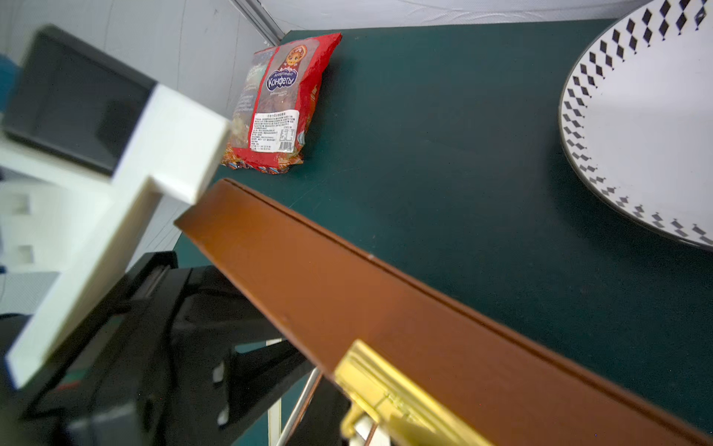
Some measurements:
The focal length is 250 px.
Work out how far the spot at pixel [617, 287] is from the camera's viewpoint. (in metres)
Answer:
Roughly 0.202 meters.
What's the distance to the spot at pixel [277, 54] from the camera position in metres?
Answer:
About 0.446 meters from the camera.
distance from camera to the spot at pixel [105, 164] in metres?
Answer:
Around 0.075 meters.
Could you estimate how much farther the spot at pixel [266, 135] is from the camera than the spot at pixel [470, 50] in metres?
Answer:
Depth difference is 0.069 meters.
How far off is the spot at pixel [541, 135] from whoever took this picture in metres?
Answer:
0.263 meters.
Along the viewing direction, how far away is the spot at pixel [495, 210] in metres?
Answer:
About 0.261 meters from the camera.
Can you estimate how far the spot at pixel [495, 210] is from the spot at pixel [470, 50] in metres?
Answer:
Somewhere around 0.216 meters.
